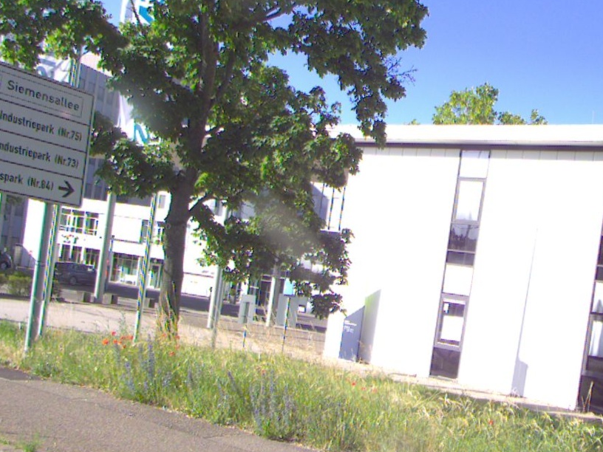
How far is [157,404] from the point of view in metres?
9.30

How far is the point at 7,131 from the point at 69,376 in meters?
3.72

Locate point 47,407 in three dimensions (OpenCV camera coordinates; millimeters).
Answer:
(-2699, 1921, 8462)

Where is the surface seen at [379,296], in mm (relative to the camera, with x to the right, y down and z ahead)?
(2805, 2417, 26133)

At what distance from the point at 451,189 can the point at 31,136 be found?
1540cm

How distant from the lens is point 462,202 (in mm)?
24412

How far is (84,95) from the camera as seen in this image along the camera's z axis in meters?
12.9

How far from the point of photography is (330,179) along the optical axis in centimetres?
1474

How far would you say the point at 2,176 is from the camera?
39.6 feet

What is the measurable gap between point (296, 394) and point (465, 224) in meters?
16.7

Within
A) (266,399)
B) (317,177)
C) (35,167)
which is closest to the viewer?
(266,399)

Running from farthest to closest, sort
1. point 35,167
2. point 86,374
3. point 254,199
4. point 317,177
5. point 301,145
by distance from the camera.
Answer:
point 254,199, point 317,177, point 301,145, point 35,167, point 86,374

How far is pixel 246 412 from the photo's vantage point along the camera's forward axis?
8.36 m

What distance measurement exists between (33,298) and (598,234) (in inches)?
1025

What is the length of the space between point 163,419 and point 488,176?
1758 cm

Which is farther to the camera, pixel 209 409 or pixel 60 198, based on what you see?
pixel 60 198

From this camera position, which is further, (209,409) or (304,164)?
(304,164)

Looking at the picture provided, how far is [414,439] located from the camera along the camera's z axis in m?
7.51

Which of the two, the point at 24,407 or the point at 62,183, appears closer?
the point at 24,407

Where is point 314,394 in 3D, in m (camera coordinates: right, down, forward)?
(0.14, 1.83, 8.26)

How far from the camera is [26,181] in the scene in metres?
12.3

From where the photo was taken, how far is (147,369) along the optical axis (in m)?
9.63

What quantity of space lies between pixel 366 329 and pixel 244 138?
13583mm
